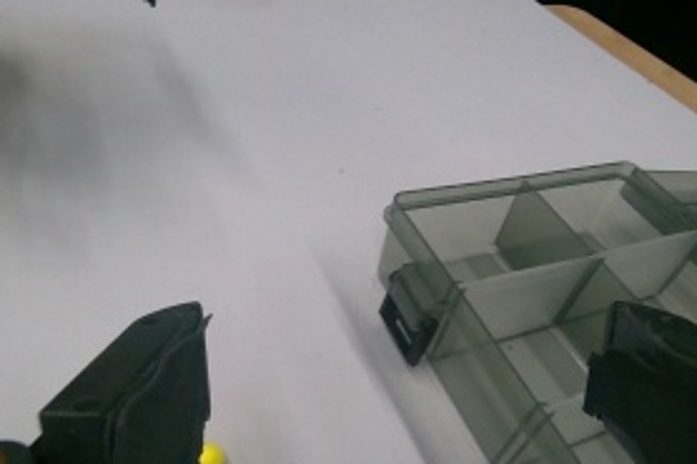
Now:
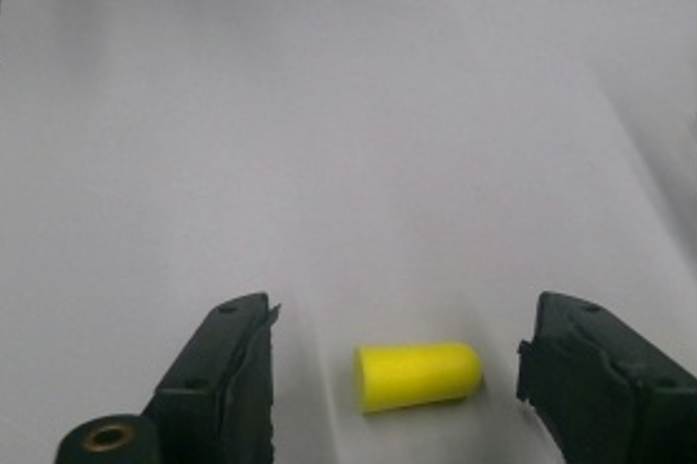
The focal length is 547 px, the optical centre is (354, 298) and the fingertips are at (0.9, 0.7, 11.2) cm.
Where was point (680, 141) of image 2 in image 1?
[365, 291]
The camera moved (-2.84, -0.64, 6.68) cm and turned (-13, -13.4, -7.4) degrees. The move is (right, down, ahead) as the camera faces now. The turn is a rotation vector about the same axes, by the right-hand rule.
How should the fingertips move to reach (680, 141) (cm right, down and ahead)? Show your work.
In image 1: (365, 291)
Lens distortion: small
Corrected for the turn = (365, 291) rotated by (13, 13.4, 7.4) degrees = (508, 172)
Parallax in x = 508 - 680 = -172 px
Pixels from centre = 508 - 354 = 154 px
Depth = (focal length × move right - pixels from centre × move ahead) / parallax = (547 × (-2.84) - 154 × 6.68) / (-172) = (-1553.48 - 1028.72) / (-172) = -2582.2 / (-172) = 15.0 cm
Right of the camera = (x - centre x) × depth / focal length = (680 - 354) × 15.0 / 547 = 8.9 cm
Down from the camera = (y - centre y) × depth / focal length = (141 - 298) × 15.0 / 547 = -4.3 cm
Offset = (right, down, depth) - fingertips = (8.9, -4.3, 15.0) - (0.9, 0.7, 11.2) = (8.0, -5.0, 3.8) cm
Between the fingers? no
